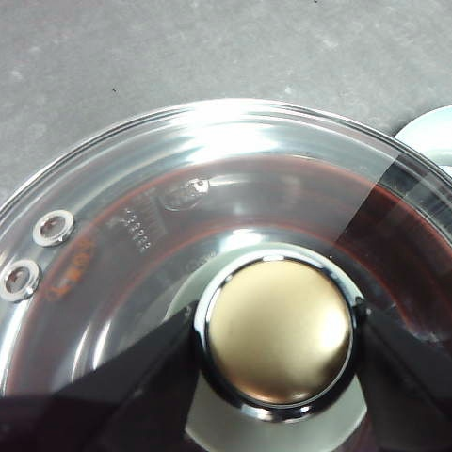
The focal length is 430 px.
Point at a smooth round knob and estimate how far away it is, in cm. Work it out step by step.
Position in the image: (280, 327)
Edges: (280, 260), (280, 404)
Apparent size = 404 - 260 = 144 px
Physical size: about 3.7 cm
Distance = focal length * physical size / apparent size = 430 * 3.7 / 144 = 11.0 cm
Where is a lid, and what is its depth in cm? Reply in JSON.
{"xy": [164, 209], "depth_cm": 19.5}
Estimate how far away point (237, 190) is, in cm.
20.0
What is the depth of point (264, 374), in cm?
10.8
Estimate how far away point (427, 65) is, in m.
0.428
